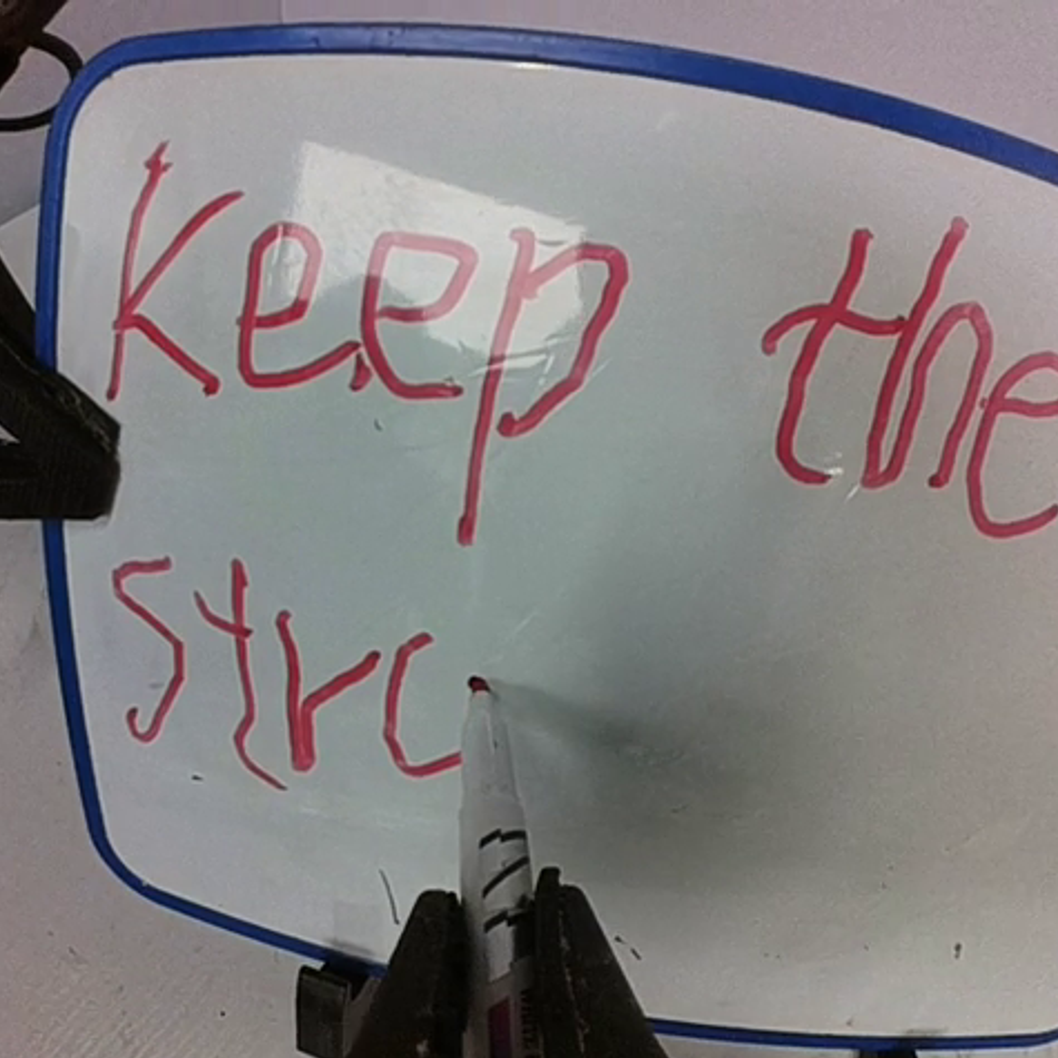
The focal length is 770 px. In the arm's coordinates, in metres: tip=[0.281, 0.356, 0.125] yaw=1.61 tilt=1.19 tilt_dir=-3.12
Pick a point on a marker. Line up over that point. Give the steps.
Marker: pixel (493, 823)
Spot straight below the gripper: (511, 926)
Gap right in the picture ≈ -0.001 m
Gap up in the picture ≈ 0.016 m
Picture right, in the arm's axes = (cos(yaw), sin(yaw)) = (cos(1.61), sin(1.61)) = (-0.039, 0.999)
Picture up, in the arm's axes = (-sin(yaw), cos(yaw)) = (-0.999, -0.039)
Move = gap right × picture right + gap up × picture up = -0.001 × (-0.039, 0.999) + 0.016 × (-0.999, -0.039) = (-0.016, -0.002) m
Target = tip + move = (0.281, 0.356) + (-0.016, -0.002) = (0.265, 0.354) m
Distance to move = √((-0.016)² + (-0.002)²) = 0.016 m
Already lined up (within 0.02 m)? 0.016 < 0.02, so yes
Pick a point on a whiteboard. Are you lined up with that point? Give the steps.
Whiteboard: pixel (758, 736)
Spot straight below the gripper: (511, 926)
Gap right in the picture ≈ 0.049 m
Gap up in the picture ≈ 0.038 m
Picture right, in the arm's axes = (cos(yaw), sin(yaw)) = (cos(1.61), sin(1.61)) = (-0.039, 0.999)
Picture up, in the arm's axes = (-sin(yaw), cos(yaw)) = (-0.999, -0.039)
Move = gap right × picture right + gap up × picture up = 0.049 × (-0.039, 0.999) + 0.038 × (-0.999, -0.039) = (-0.040, 0.047) m
Target = tip + move = (0.281, 0.356) + (-0.040, 0.047) = (0.241, 0.403) m
Distance to move = √((-0.040)² + 0.047²) = 0.062 m
Lined up (within 0.02 m)? 0.062 ≥ 0.02, so no
